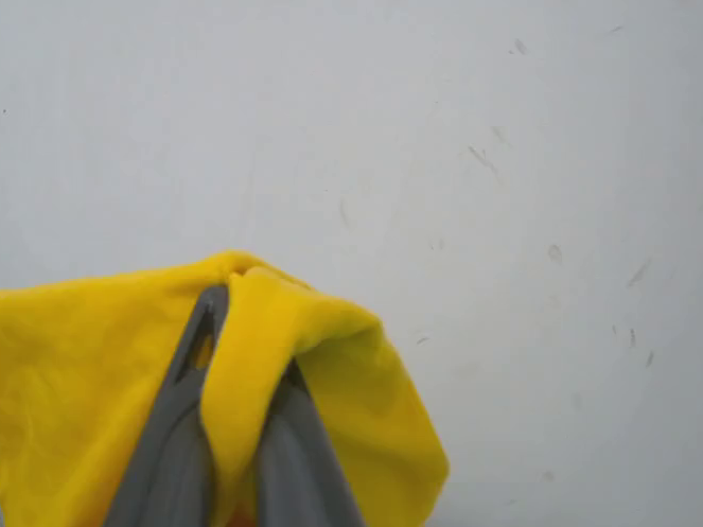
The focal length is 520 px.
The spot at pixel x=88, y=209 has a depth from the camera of 29.6 in.
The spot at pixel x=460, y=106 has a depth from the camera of 19.6 in.
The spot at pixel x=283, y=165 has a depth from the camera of 23.1 in.
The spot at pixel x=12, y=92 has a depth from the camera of 29.8 in.
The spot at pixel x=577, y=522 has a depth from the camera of 22.3 in.
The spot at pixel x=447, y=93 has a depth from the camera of 19.6 in.
